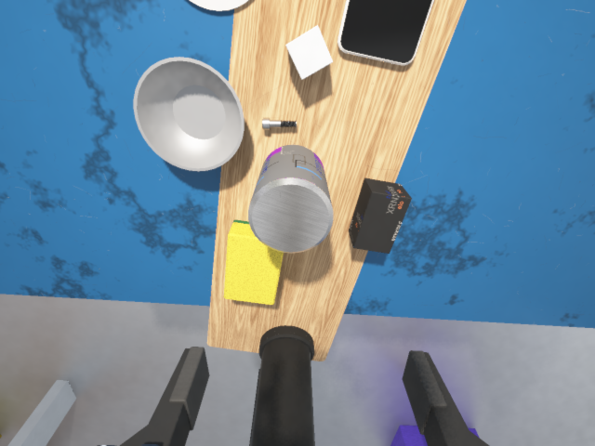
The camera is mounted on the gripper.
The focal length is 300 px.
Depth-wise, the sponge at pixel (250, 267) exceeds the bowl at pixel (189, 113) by 59 millimeters.
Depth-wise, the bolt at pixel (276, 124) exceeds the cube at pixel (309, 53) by 50 millimeters.
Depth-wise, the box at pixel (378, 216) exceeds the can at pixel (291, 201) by 83 millimeters.
